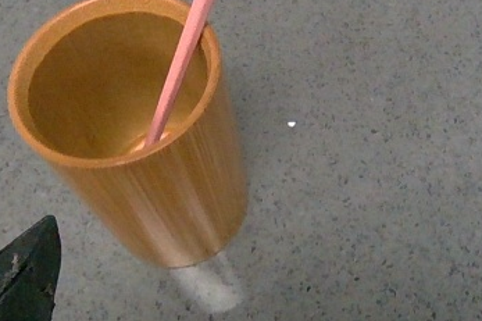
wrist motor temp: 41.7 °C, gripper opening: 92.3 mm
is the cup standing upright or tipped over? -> it's standing upright.
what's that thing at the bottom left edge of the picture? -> a dark gripper finger
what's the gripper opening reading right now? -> the gripper opening reads 92.3 mm.
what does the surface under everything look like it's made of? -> speckled grey stone or concrete
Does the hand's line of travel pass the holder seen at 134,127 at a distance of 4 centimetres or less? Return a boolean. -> false
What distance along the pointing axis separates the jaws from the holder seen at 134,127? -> about 16.3 centimetres
